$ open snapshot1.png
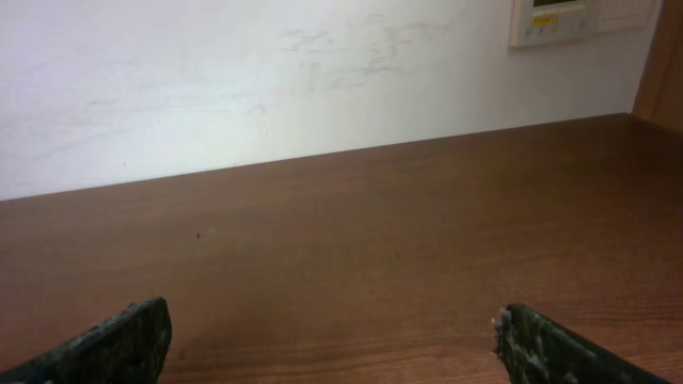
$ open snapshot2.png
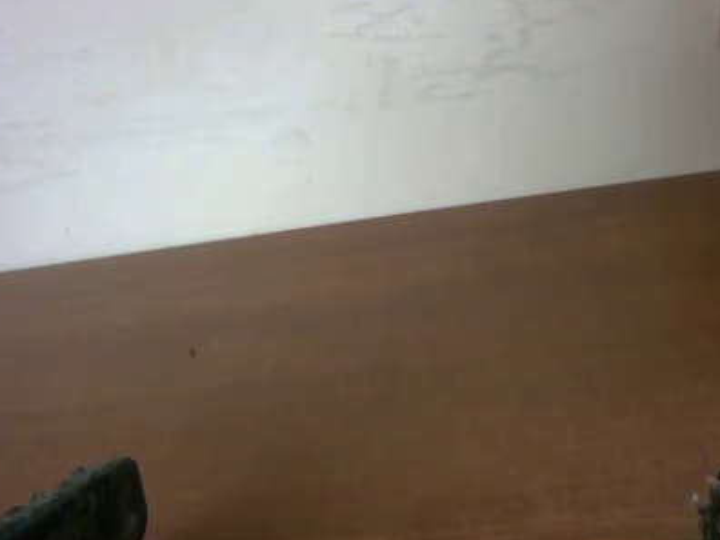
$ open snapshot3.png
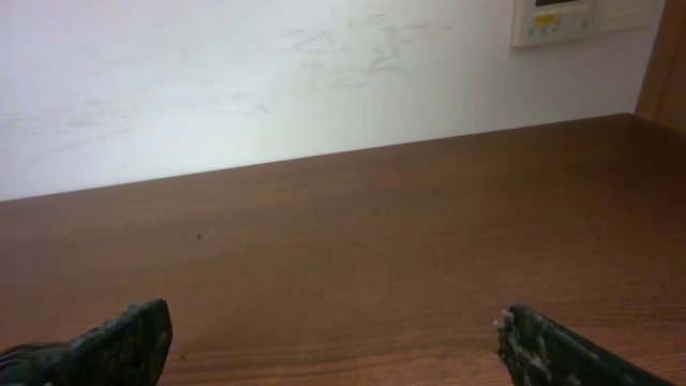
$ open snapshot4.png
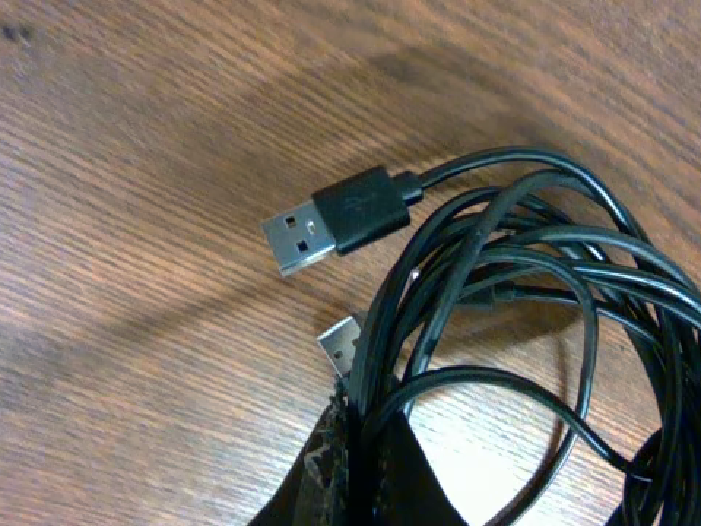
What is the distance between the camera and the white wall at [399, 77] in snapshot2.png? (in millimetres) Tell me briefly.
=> It's roughly 561 millimetres from the lens.
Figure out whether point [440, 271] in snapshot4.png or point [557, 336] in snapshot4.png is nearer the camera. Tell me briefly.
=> Looks like point [440, 271] in snapshot4.png.
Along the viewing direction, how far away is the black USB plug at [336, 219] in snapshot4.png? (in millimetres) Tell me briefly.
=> 116 millimetres from the camera.
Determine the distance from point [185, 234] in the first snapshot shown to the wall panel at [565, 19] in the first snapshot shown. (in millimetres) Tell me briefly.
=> ~644 millimetres
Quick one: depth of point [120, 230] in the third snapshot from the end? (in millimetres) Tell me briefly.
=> 651 millimetres from the camera.
